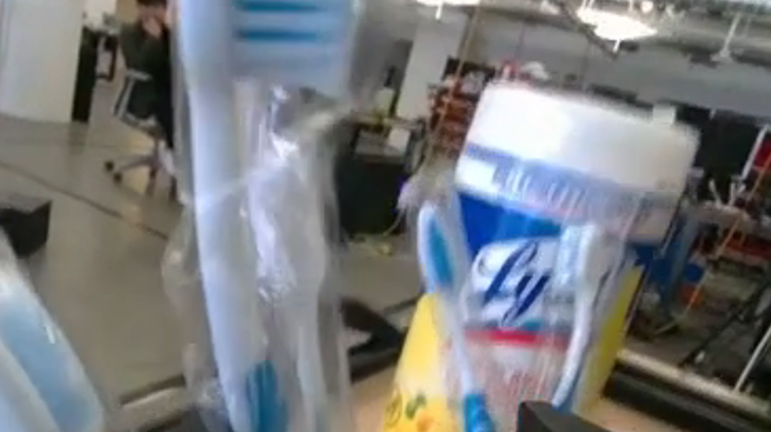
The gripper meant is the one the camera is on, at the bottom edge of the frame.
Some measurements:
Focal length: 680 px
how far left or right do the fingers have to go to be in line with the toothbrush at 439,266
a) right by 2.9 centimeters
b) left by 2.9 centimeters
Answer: a
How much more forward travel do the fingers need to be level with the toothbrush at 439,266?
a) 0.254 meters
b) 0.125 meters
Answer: b
